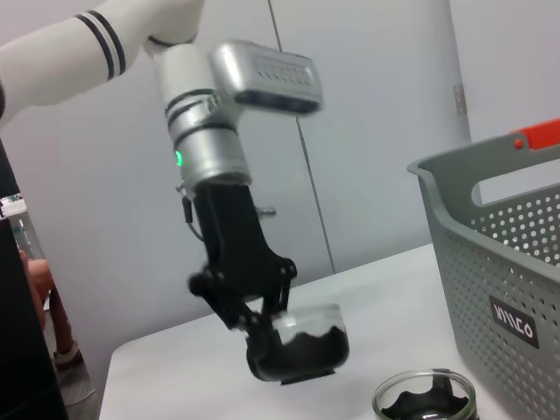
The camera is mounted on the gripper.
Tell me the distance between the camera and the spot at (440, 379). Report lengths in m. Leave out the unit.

0.445

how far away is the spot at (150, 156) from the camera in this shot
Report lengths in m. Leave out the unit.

0.793

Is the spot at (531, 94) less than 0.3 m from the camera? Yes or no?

No.

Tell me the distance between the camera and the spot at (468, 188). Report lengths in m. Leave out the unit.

0.533

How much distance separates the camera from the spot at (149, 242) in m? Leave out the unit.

0.813

